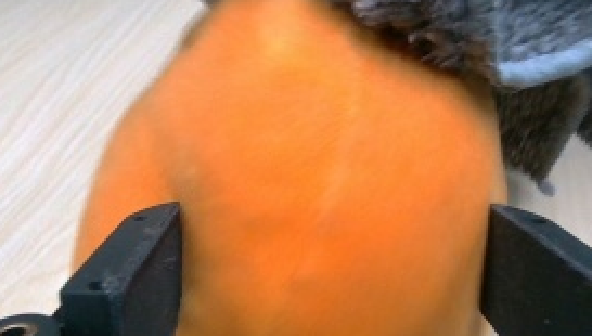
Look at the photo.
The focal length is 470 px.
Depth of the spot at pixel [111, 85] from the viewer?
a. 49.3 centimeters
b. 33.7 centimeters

b

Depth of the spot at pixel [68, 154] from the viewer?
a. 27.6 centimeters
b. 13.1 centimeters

a

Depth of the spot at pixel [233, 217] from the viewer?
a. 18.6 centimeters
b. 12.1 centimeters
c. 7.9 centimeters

c

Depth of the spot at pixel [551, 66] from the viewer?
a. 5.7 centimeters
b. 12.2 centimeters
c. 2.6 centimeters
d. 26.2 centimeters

b

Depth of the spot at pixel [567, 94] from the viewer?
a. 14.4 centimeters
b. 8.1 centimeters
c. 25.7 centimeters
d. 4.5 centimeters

a

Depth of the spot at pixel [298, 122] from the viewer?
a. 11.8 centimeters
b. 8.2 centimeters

b

